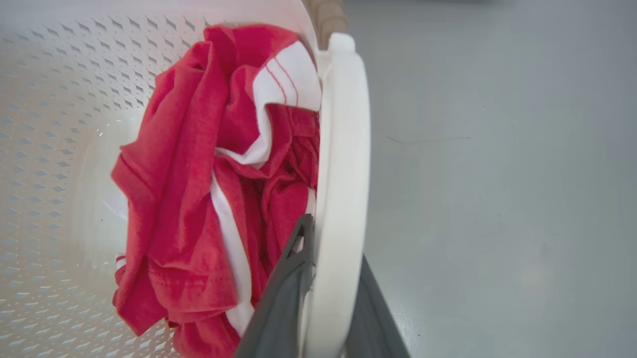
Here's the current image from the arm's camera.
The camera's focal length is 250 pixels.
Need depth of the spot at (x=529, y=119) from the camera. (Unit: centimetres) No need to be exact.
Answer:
20
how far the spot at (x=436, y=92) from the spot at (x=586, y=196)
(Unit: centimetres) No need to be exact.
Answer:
15
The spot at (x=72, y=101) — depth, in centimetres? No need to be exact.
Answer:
18
